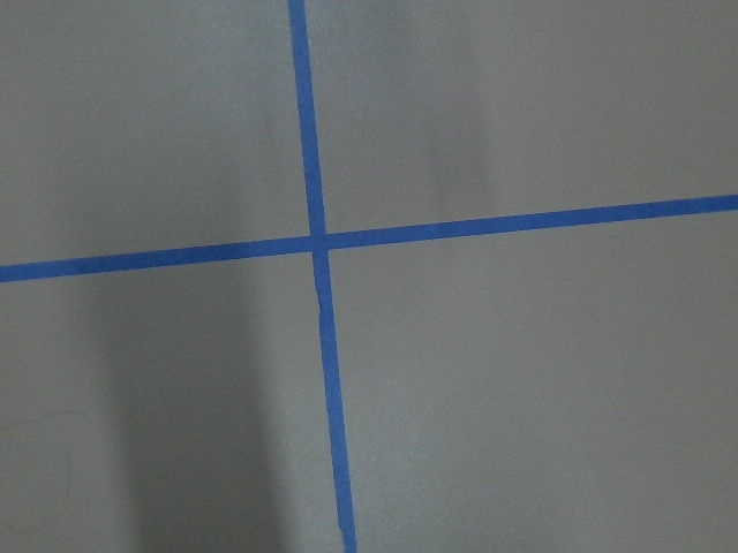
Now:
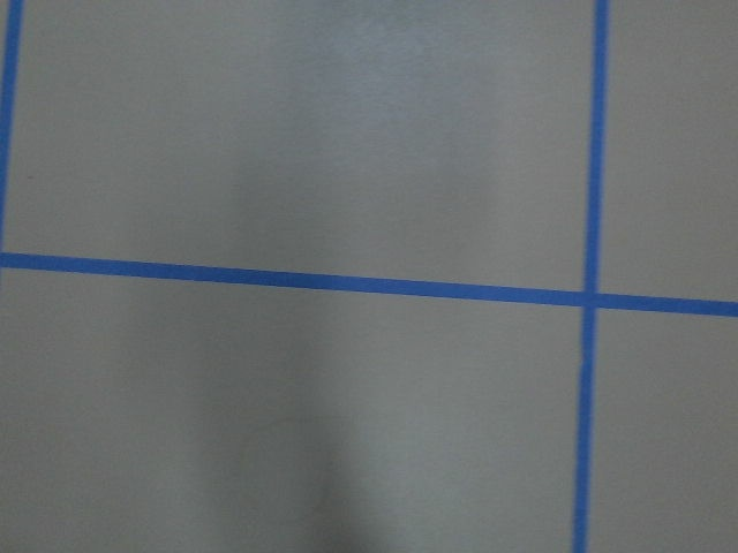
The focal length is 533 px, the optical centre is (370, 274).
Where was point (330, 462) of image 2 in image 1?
[66, 460]
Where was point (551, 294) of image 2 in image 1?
[273, 243]
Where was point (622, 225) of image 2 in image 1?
[337, 156]
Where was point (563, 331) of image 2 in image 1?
[292, 280]
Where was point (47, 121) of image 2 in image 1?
out of view
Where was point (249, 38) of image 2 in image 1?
out of view
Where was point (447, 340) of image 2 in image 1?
[170, 311]
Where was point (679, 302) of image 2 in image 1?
[412, 229]
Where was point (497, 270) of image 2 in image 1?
[210, 226]
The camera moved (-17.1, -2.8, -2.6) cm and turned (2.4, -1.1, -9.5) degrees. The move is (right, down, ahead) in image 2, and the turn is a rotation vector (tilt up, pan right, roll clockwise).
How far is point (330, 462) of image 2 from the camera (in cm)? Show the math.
In image 1: (66, 460)
Lens distortion: small
With the camera's turn undone = (66, 460) rotated by (-2.4, 1.1, 9.5) degrees = (47, 431)
Parallax in x = 47 - 330 = -283 px
Pixels from centre = 47 - 370 = -323 px
Depth = (focal length × move right - pixels from centre × move ahead) / parallax = (533 × (-17.1) - (-323) × (-2.6)) / (-283) = (-9114.3 - 839.8) / (-283) = -9954.1 / (-283) = 35.2 cm
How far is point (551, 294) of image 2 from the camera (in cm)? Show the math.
In image 1: (273, 243)
Lens distortion: small
With the camera's turn undone = (273, 243) rotated by (-2.4, 1.1, 9.5) degrees = (288, 251)
Parallax in x = 288 - 551 = -263 px
Pixels from centre = 288 - 370 = -82 px
Depth = (focal length × move right - pixels from centre × move ahead) / parallax = (533 × (-17.1) - (-82) × (-2.6)) / (-263) = (-9114.3 - 213.2) / (-263) = -9327.5 / (-263) = 35.5 cm
